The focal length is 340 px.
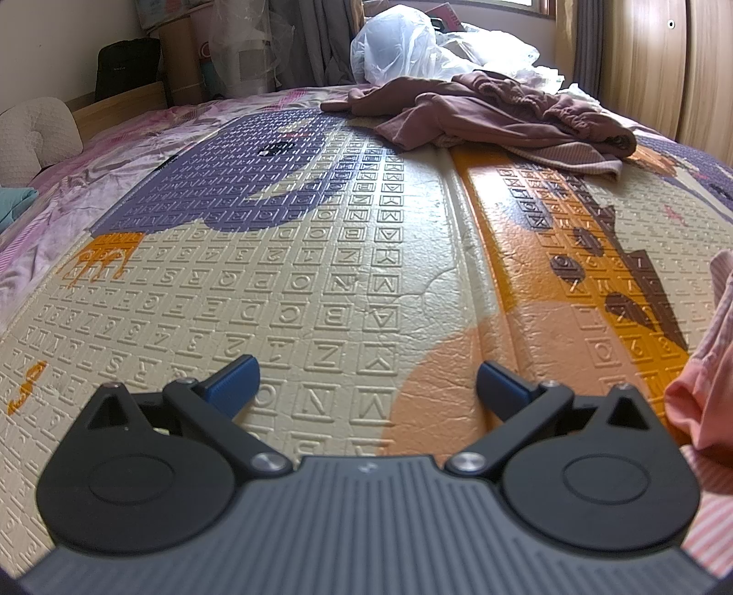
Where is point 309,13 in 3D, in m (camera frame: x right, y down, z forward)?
(-0.260, -1.200, 1.153)

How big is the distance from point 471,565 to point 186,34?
1.811 meters

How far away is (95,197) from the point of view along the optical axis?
0.391 meters

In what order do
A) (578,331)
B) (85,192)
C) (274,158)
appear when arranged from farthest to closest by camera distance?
(85,192) > (274,158) > (578,331)

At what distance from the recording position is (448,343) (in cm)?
15.9

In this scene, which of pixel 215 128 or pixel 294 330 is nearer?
pixel 294 330

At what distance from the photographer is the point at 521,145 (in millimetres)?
357

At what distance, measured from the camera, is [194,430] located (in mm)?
71

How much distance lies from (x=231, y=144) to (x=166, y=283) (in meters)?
0.316

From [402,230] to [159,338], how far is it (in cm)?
17.4

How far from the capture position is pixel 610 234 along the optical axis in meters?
0.226

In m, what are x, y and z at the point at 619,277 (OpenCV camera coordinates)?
(0.172, -0.003, 0.186)

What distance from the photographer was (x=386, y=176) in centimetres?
31.1

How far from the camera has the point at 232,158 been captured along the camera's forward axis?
38.3cm

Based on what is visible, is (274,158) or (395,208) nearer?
(395,208)

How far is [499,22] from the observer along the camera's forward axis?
1.317 meters

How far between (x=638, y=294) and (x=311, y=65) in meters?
1.543

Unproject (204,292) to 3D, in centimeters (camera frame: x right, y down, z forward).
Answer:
(-10.2, 0.7, 19.3)

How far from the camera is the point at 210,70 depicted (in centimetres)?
123.1

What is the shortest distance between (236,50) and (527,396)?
5.156ft

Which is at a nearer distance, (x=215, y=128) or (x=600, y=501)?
(x=600, y=501)

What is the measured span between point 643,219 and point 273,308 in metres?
0.331

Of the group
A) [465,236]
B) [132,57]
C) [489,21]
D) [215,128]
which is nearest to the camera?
[465,236]
